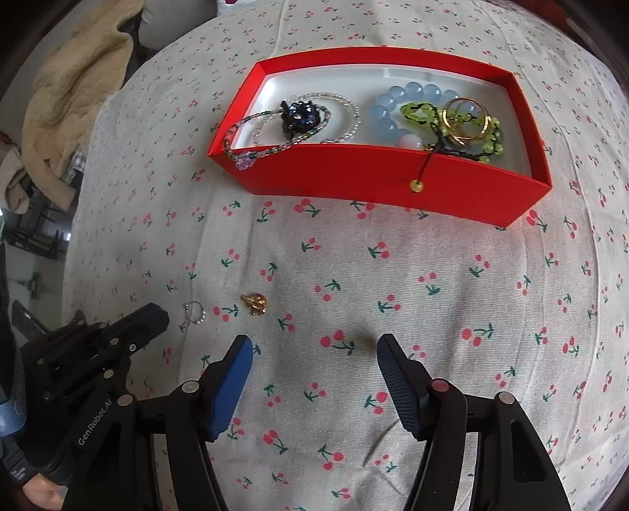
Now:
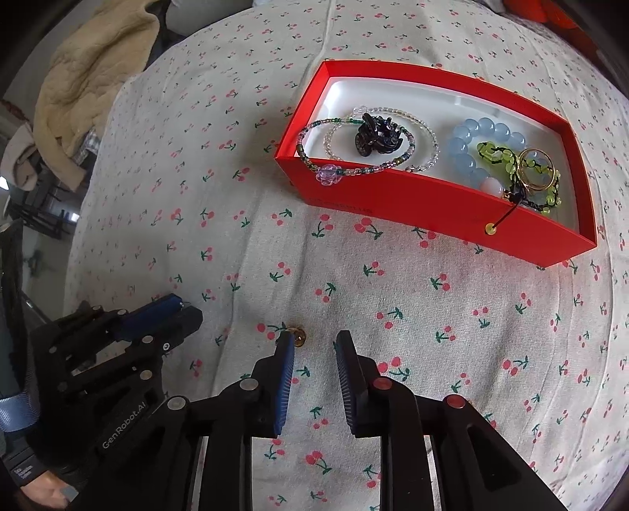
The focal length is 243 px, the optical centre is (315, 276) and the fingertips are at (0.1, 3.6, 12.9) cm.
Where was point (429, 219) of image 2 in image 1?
[359, 189]
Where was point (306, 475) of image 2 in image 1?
[266, 456]
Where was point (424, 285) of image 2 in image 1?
[361, 255]
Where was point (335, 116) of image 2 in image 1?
[266, 110]
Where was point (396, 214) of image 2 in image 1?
[328, 189]
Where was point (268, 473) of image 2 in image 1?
[233, 454]
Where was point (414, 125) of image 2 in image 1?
[339, 103]
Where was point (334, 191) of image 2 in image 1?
[266, 176]
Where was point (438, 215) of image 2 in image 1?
[364, 182]
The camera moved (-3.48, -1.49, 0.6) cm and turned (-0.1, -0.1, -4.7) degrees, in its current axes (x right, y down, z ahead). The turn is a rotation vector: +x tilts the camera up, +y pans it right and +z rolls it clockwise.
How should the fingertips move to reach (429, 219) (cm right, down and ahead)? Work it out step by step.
Same point in image 1: (359, 189)
Lens distortion: too large to triangulate
Depth by eye ≈ 12.2 cm
Right of the camera ≈ 6.3 cm
Down from the camera ≈ -3.2 cm
Offset = (right, down, depth) − fingertips = (6.3, -3.2, 12.2) − (0.1, 3.6, 12.9) = (6.2, -6.8, -0.7) cm
Between the fingers? no
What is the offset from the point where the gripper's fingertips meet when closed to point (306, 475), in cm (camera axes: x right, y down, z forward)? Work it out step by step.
Same point in image 1: (266, 456)
Lens distortion: too large to triangulate
Depth by eye ≈ 11.6 cm
Right of the camera ≈ -0.6 cm
Down from the camera ≈ 12.7 cm
Offset = (right, down, depth) − fingertips = (-0.6, 12.7, 11.6) − (0.1, 3.6, 12.9) = (-0.7, 9.1, -1.3) cm
Between the fingers? no
